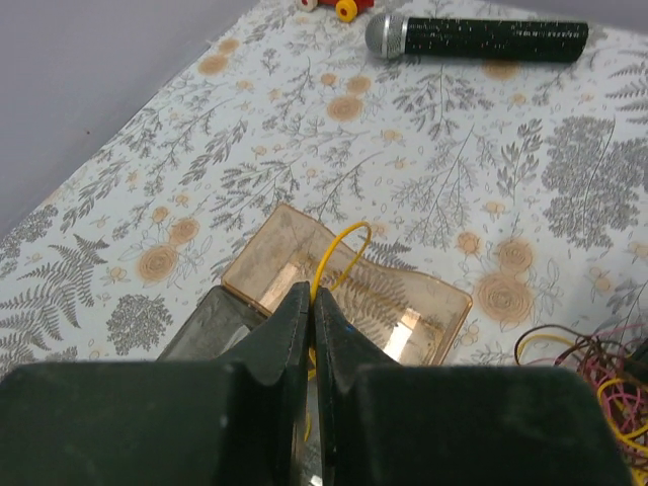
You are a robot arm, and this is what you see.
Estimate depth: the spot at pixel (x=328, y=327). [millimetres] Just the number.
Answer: 99
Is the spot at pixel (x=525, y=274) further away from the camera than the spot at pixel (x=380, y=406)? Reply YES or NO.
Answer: YES
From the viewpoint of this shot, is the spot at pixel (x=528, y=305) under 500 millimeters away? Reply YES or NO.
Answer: YES
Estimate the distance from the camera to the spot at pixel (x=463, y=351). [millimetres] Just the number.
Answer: 305
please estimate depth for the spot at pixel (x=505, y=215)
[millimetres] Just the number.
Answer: 356
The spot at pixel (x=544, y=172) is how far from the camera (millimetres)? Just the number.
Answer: 372
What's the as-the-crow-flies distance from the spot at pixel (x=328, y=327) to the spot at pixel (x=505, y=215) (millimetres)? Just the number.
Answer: 311
